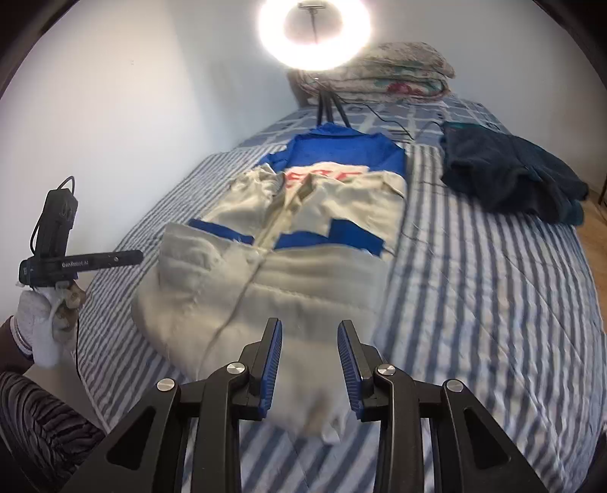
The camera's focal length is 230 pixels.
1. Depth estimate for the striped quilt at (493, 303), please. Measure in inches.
It's roughly 6.8 in from the lens.
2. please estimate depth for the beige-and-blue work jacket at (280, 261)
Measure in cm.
The beige-and-blue work jacket at (280, 261) sits about 23.7 cm away.
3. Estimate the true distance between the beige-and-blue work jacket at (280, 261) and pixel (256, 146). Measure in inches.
~23.1 in
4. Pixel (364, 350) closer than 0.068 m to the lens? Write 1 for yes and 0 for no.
0
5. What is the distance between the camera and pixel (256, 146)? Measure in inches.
Roughly 26.5 in.
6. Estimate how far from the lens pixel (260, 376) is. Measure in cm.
About 7.1 cm from the camera.
